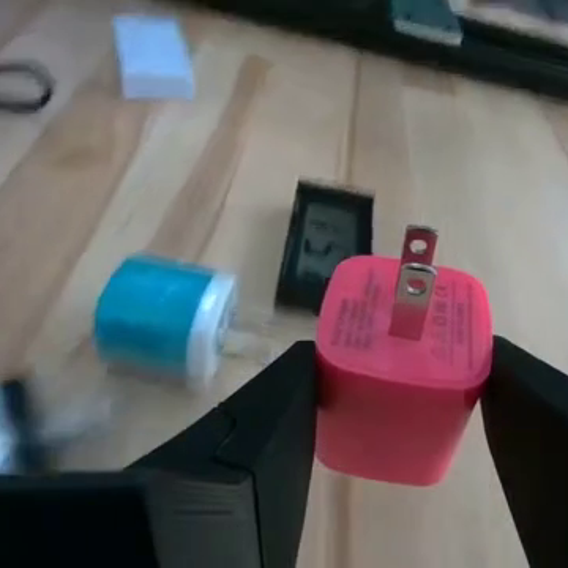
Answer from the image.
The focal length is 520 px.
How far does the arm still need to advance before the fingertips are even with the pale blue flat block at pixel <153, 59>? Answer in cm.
18.8 centimeters
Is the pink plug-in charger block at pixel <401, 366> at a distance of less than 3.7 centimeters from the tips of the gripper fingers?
yes
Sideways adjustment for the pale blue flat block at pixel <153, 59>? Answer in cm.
11.7 centimeters to the left
